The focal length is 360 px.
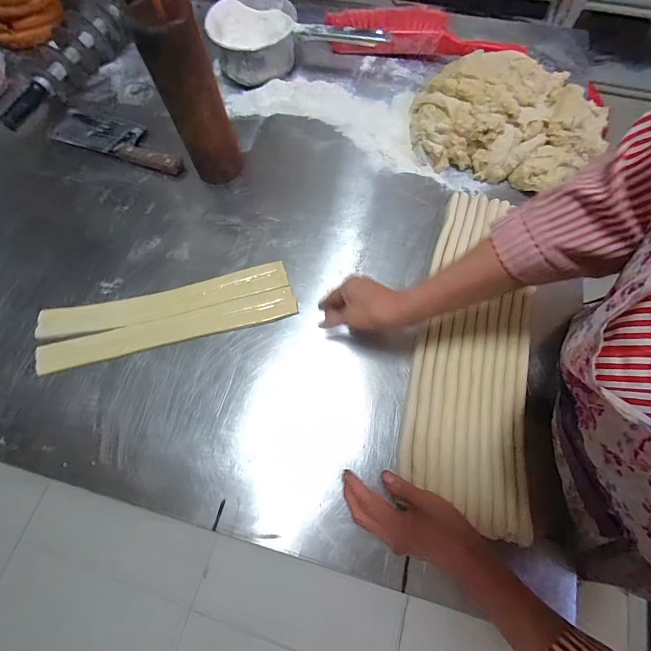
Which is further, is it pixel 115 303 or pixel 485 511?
pixel 115 303

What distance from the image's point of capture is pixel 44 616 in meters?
1.531

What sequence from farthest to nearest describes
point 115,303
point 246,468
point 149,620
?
point 149,620, point 115,303, point 246,468

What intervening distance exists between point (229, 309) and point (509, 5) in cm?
258.1

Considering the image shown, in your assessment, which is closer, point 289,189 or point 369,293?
point 369,293

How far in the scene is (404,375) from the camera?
50.2 centimetres

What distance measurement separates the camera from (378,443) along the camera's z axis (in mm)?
465

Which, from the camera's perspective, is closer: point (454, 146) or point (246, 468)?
point (246, 468)

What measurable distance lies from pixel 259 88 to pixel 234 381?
0.576 meters

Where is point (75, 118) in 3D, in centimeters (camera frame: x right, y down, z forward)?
(-49.5, -40.9, 71.4)

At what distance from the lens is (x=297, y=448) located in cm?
46.9

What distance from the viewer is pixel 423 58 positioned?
2.382 ft

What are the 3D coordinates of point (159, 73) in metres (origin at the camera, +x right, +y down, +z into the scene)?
(-0.218, -0.331, 0.474)

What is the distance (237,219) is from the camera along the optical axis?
0.606 metres

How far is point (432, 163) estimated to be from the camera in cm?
61.2

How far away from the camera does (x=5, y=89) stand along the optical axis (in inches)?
30.13

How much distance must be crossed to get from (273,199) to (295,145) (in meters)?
0.132

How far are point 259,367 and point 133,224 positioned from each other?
348mm

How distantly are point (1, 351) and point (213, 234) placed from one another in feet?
1.183

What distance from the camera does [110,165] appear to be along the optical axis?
66.4 cm

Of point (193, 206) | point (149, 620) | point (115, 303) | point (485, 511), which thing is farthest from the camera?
point (149, 620)

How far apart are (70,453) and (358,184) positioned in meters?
0.587

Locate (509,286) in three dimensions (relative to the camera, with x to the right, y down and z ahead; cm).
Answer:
(18.3, -3.9, 36.0)
